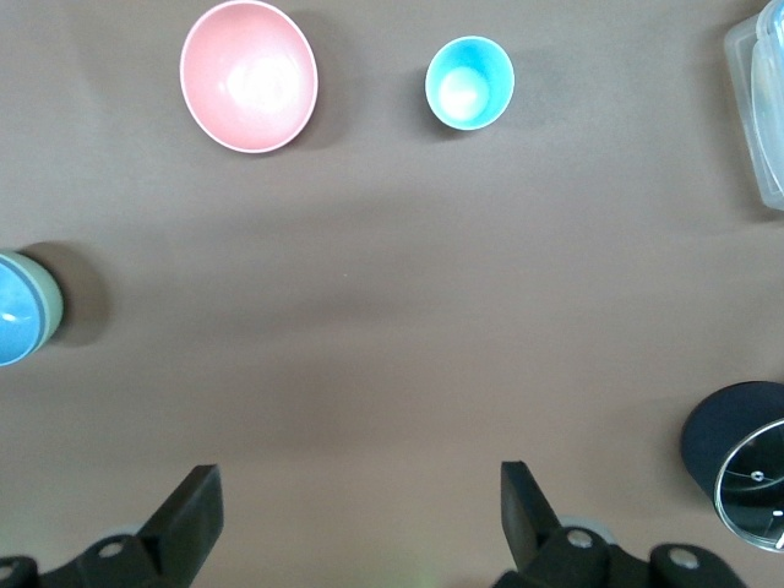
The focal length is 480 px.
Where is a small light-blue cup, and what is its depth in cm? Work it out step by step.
Position in the image: (469, 80)
Edges: (425, 82), (513, 82)
Size in the image = 513 - 425 = 88 px
Real size: about 8.5 cm
Distance from the camera = focal length * real size / size in the image = 480 * 8.5 / 88 = 46.4 cm
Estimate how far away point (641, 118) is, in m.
0.484
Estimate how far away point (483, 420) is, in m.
0.602
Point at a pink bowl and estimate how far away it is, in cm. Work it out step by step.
Position in the image: (249, 79)
Edges: (180, 76), (316, 76)
Size in the image = 316 - 180 = 136 px
Real size: about 13.4 cm
Distance from the camera = focal length * real size / size in the image = 480 * 13.4 / 136 = 47.3 cm
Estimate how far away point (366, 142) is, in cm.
51.4
